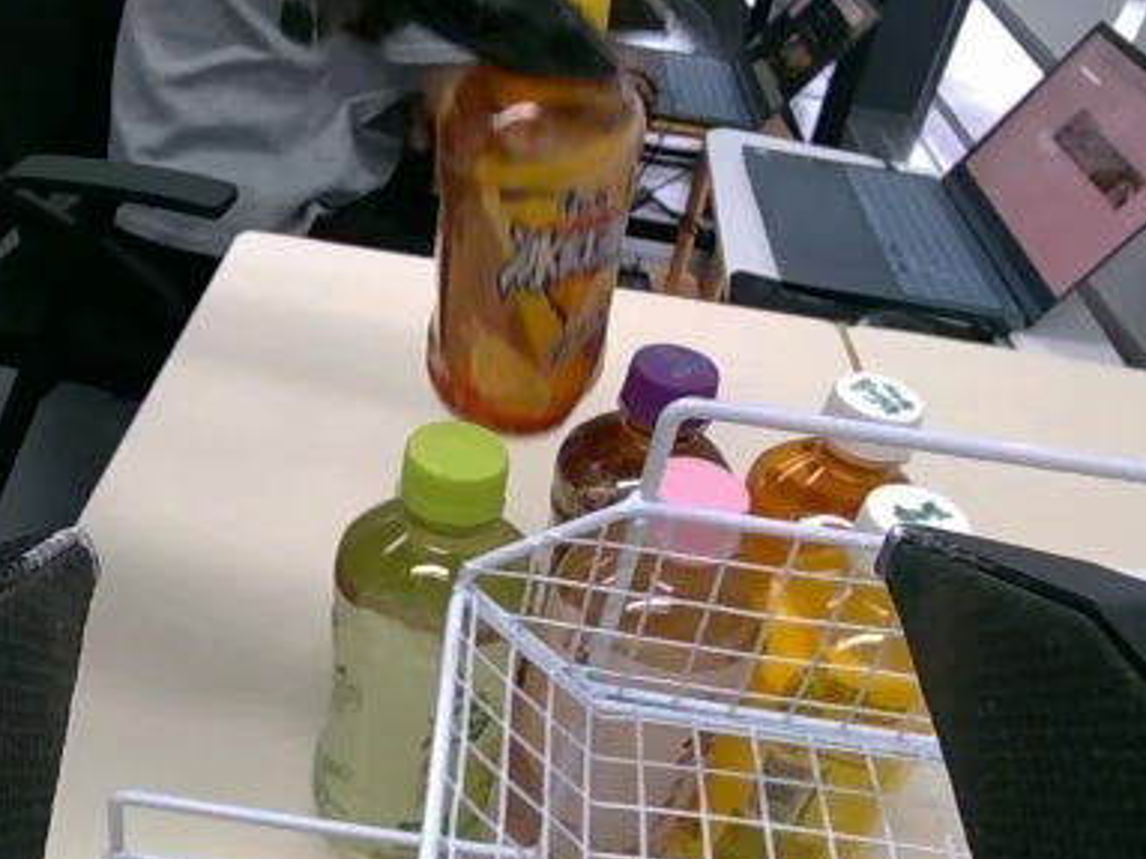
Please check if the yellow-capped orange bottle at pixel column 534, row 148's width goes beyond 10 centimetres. no
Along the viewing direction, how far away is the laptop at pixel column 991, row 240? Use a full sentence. The laptop at pixel column 991, row 240 lies at roughly 111.5 centimetres from the camera.
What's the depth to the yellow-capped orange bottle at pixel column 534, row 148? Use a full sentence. The distance from the camera to the yellow-capped orange bottle at pixel column 534, row 148 comes out to 31.9 centimetres.
